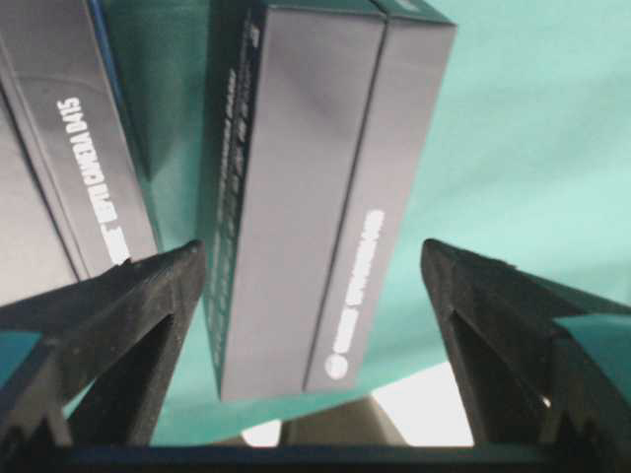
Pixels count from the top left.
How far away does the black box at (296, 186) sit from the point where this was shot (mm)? 183 mm
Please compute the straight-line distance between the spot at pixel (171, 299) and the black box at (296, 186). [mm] 59 mm
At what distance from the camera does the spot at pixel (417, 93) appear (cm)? 17.6 cm
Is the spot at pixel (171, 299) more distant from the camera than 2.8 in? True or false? True
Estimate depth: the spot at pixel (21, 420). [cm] 8.6 cm
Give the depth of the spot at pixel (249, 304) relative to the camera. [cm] 20.5 cm
